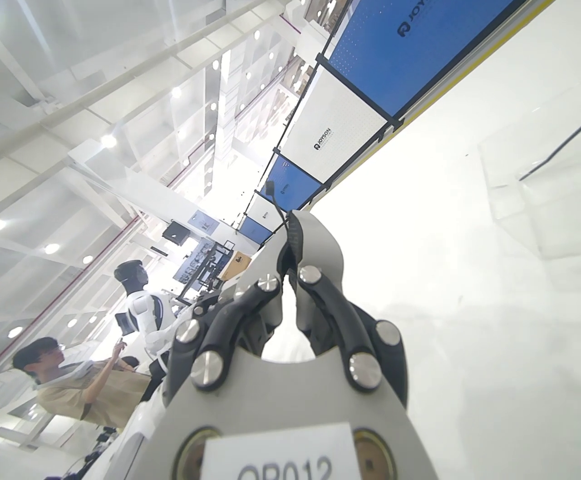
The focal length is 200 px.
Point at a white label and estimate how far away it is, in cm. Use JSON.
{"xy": [321, 452], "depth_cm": 4.3}
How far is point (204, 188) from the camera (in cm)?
527.8
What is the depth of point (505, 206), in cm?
16.8
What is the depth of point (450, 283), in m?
0.172
